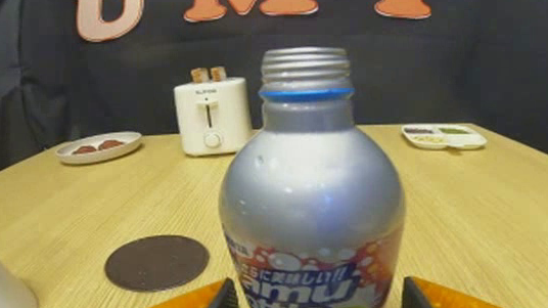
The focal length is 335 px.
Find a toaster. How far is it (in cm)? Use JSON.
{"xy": [212, 115], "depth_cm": 56.3}
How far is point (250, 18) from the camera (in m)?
0.742
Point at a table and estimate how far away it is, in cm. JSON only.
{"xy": [546, 219], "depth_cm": 29.8}
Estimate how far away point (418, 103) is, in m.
0.835
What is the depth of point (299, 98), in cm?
9.5
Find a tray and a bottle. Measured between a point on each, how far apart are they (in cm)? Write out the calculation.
Tray: at (444, 137), depth ≈ 61.9 cm
Bottle: at (312, 219), depth ≈ 9.5 cm
Difference across the image ≈ 27.7 cm
Depth difference = 61.9 - 9.5 = 52.4 cm
Total distance = √(difference across the image² + depth difference²) = √(27.7² + 52.4²) = 59.3 cm
